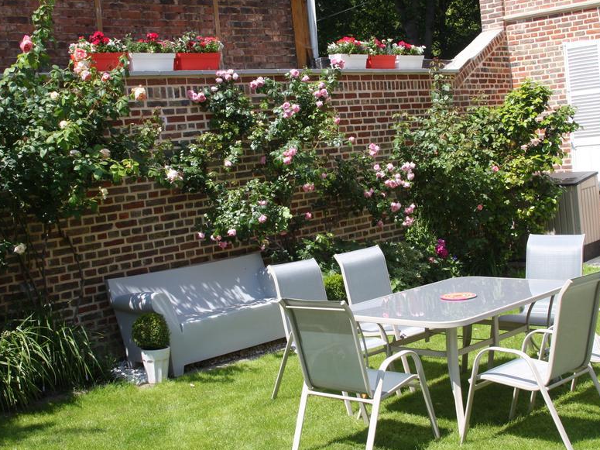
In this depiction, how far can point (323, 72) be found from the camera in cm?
809

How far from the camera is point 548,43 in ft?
35.8

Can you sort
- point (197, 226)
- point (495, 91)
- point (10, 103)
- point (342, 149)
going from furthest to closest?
point (495, 91), point (342, 149), point (197, 226), point (10, 103)

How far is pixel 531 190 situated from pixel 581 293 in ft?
16.6

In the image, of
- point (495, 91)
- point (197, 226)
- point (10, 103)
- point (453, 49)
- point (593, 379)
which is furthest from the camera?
point (453, 49)

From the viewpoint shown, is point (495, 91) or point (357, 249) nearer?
point (357, 249)

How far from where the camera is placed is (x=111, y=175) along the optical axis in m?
6.11

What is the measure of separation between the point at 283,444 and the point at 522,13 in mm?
8360

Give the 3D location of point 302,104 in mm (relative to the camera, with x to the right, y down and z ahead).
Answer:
(23, -1171, 7761)

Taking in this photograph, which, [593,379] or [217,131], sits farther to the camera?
[217,131]

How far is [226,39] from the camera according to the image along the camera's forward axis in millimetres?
10549

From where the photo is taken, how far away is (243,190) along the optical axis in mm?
7218

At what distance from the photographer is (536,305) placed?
231 inches

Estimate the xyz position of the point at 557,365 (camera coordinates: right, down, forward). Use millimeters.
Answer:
(1354, 738, 4147)

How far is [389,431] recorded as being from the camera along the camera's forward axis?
15.5 feet

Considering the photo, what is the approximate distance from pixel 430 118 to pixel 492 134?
0.73 metres

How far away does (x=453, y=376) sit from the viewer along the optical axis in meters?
4.55

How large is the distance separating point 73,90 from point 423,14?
56.1ft

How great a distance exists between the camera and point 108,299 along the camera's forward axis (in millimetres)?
6840

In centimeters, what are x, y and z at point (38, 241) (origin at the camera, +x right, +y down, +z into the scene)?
(-213, 13, 652)

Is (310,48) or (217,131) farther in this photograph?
(310,48)

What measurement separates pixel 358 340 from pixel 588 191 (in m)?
6.89

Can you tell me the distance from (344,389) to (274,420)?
984 mm
